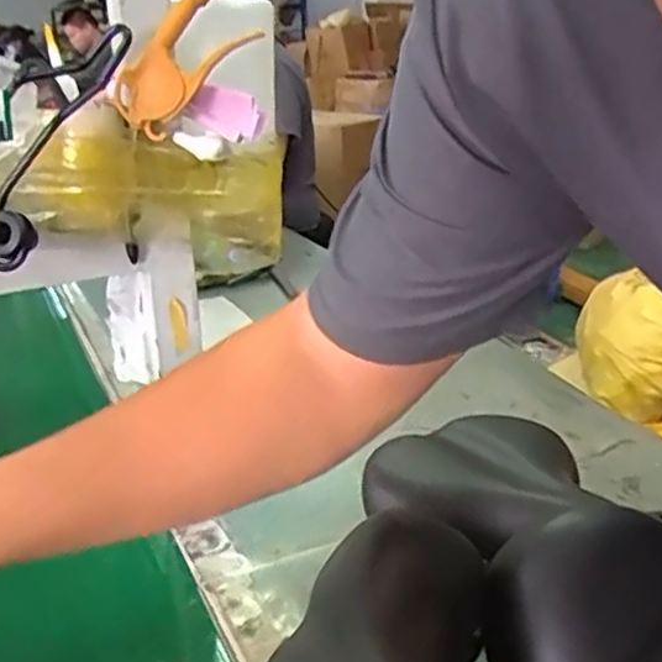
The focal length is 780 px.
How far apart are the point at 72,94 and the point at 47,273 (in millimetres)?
161

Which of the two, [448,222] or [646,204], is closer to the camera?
[646,204]

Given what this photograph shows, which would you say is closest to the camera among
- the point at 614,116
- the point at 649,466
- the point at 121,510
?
the point at 614,116

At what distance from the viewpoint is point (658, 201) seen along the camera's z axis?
11.26 inches

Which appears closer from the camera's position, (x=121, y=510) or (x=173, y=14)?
(x=121, y=510)

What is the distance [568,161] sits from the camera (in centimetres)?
30.2

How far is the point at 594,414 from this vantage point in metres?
0.90

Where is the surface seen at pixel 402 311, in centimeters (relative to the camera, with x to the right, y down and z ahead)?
(3.5, -1.0, 38.9)

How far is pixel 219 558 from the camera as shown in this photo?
701 millimetres

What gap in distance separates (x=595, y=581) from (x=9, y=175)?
0.45 meters

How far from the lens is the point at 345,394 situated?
0.45m

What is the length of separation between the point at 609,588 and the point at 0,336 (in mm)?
787

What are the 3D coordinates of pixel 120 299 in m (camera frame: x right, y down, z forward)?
(-0.185, -0.028, 0.683)

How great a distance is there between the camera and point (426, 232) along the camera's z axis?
374 millimetres

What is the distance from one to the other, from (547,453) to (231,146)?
373 millimetres

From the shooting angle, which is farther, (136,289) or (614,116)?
(136,289)

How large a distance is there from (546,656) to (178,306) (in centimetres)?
37.6

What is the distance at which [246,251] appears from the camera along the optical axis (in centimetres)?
65.5

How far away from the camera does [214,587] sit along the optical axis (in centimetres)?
67.4

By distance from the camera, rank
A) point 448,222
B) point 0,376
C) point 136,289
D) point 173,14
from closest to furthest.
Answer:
point 448,222
point 173,14
point 136,289
point 0,376

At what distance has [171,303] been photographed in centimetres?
64.6

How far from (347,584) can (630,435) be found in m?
0.50

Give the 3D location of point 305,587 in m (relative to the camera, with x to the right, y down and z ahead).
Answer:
(-0.021, 0.208, 0.653)
